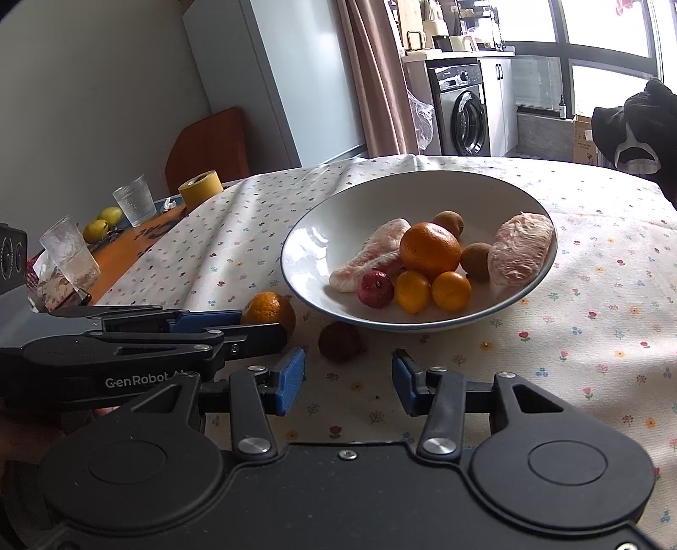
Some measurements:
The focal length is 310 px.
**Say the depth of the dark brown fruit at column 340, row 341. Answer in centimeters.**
18.7 cm

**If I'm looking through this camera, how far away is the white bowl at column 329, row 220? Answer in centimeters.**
28.8 cm

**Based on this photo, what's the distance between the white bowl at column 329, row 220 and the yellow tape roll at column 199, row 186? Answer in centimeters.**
35.4 cm

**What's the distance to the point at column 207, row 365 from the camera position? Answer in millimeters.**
121 mm

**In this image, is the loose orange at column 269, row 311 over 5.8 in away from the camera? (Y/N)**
Y

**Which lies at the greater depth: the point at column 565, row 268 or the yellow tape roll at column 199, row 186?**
the yellow tape roll at column 199, row 186

